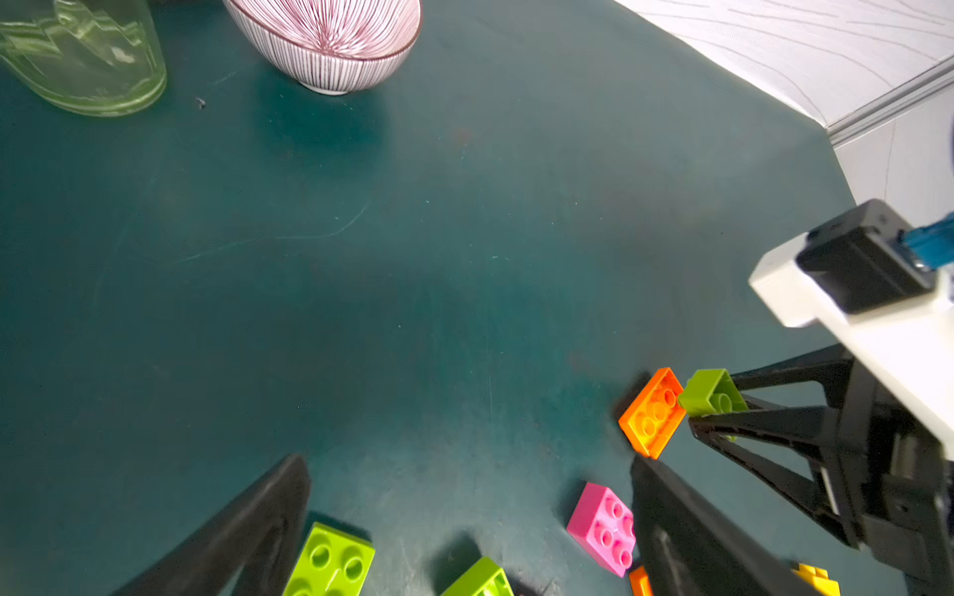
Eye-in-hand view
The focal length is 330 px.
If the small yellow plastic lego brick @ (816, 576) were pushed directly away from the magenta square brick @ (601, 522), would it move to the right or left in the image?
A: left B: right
B: right
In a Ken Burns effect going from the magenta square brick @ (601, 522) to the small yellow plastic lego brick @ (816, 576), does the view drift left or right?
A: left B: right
B: right
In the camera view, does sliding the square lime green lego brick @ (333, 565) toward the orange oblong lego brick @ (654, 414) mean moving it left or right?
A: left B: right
B: right
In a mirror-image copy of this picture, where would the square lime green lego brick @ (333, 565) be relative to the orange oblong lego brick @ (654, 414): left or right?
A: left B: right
B: right
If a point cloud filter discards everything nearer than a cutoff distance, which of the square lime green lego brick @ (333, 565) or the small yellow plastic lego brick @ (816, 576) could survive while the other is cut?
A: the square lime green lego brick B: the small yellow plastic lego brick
B: the small yellow plastic lego brick
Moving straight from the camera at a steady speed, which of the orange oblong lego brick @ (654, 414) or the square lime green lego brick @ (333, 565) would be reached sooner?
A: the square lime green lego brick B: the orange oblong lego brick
A: the square lime green lego brick
